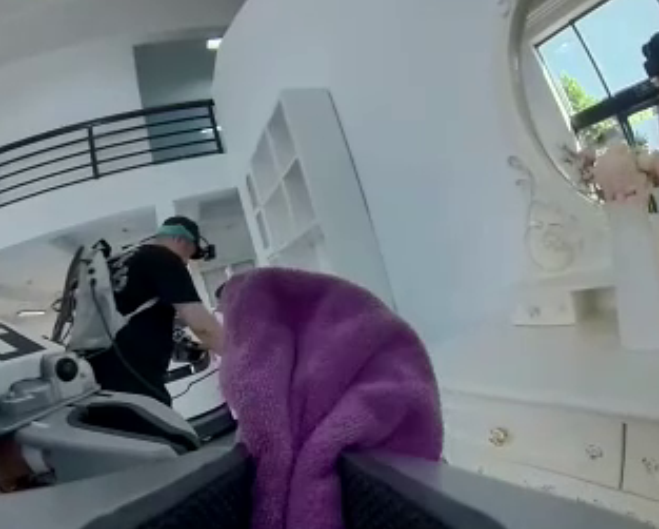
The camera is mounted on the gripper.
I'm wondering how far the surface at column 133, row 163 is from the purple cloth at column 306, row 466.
4.06 m.
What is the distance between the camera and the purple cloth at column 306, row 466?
0.09 m.
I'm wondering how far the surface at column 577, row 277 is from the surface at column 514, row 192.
0.28 m.
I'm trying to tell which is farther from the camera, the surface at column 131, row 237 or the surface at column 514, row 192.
The surface at column 131, row 237.
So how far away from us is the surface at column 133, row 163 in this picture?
3.23 m.
